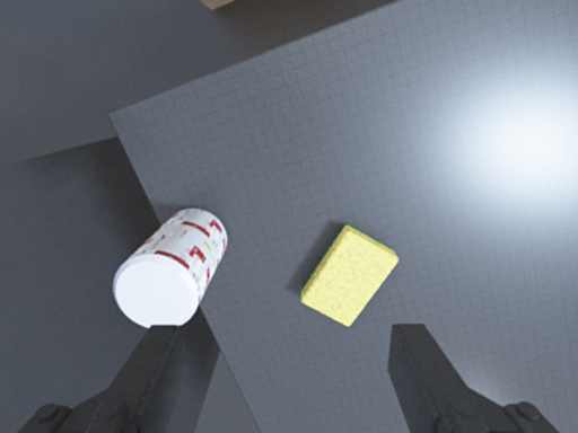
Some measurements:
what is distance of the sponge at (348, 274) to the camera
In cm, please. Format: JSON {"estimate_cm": 38.0}
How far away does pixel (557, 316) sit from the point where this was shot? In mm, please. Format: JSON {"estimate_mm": 416}
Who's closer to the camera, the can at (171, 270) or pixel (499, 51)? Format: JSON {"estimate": "can at (171, 270)"}
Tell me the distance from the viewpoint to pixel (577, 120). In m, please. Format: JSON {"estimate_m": 0.349}
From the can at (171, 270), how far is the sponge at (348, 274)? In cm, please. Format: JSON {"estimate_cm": 18.1}
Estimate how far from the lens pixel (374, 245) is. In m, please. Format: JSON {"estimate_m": 0.370}
